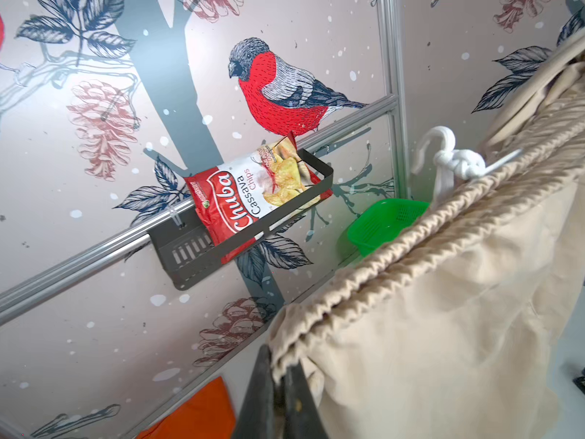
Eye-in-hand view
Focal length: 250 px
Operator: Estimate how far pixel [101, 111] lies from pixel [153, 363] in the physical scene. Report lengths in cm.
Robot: around 55.4 centimetres
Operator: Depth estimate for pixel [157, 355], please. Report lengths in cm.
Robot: around 60.4 centimetres
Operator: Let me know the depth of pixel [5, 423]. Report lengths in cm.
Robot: around 45.6 centimetres
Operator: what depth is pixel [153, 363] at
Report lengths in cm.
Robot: around 60.3 centimetres
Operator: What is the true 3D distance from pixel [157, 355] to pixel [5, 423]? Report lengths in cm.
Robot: around 27.9 centimetres
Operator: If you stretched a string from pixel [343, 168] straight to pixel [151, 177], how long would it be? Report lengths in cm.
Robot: around 55.8 centimetres
